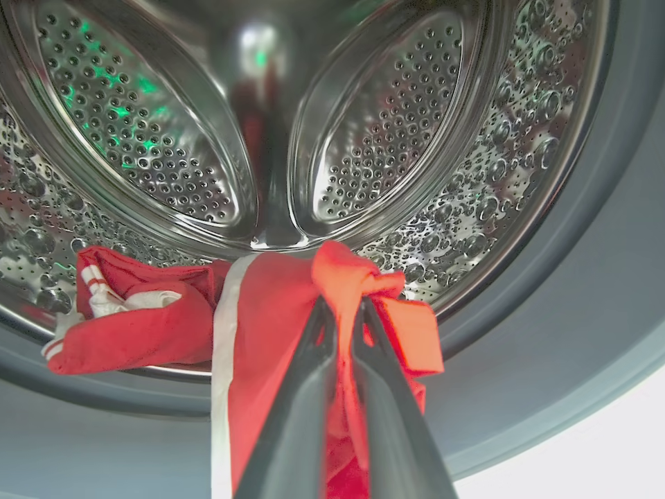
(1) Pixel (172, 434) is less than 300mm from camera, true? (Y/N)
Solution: Y
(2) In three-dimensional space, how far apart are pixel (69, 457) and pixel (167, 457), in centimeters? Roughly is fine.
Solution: 4
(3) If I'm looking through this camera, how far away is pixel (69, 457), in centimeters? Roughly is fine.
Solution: 14
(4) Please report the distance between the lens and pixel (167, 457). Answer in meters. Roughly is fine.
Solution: 0.16
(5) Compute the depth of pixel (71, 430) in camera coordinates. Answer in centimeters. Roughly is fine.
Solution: 15
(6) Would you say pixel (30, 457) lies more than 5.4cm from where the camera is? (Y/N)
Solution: Y
